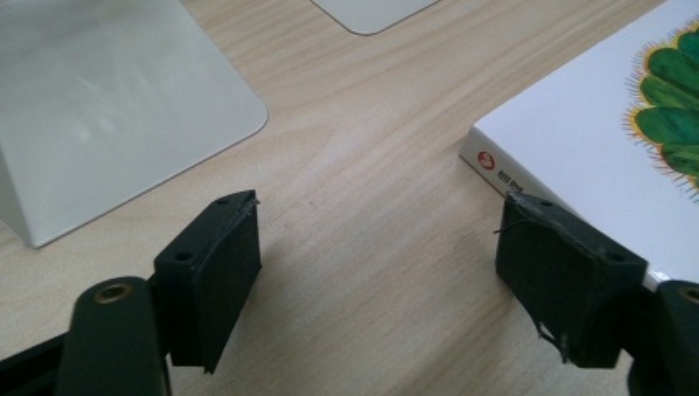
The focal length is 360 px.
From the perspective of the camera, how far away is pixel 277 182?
0.118 m

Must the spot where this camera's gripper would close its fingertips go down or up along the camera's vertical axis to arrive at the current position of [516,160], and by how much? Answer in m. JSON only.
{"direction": "up", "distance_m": 0.018}

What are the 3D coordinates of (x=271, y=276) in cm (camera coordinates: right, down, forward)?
(-2.3, 2.2, 10.3)

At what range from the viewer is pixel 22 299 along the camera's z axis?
0.100 meters

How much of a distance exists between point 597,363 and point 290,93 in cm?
12.2

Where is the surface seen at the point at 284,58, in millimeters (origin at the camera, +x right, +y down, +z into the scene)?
(-27, -58, 148)

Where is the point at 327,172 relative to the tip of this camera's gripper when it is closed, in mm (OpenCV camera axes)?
(-17, -16, 7)

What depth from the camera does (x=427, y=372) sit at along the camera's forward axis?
0.091 m

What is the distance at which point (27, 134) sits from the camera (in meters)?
0.127

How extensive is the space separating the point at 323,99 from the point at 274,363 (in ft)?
0.303

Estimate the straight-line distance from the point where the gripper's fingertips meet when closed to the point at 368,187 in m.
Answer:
0.012

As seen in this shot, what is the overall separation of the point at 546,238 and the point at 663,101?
0.082 meters

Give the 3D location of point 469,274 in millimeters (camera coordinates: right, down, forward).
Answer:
(34, 22, 103)

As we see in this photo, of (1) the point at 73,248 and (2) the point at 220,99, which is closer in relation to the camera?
(1) the point at 73,248

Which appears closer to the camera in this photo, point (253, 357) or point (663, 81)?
point (253, 357)

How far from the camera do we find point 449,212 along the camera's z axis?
11.3 cm

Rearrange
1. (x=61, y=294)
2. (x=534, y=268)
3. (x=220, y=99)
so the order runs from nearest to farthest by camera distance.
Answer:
(x=534, y=268)
(x=61, y=294)
(x=220, y=99)

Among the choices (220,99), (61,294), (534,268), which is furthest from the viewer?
(220,99)

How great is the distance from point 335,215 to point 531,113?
0.229ft

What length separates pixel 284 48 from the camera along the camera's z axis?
0.495ft

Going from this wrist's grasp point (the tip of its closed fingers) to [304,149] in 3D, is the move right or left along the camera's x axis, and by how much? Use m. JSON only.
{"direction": "left", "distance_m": 0.025}

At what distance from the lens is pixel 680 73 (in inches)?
4.75

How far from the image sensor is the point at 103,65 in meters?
0.145

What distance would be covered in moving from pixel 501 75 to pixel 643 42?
4.8 cm

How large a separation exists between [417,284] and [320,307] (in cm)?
2.8

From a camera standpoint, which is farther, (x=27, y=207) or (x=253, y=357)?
(x=27, y=207)

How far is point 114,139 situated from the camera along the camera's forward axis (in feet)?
0.414
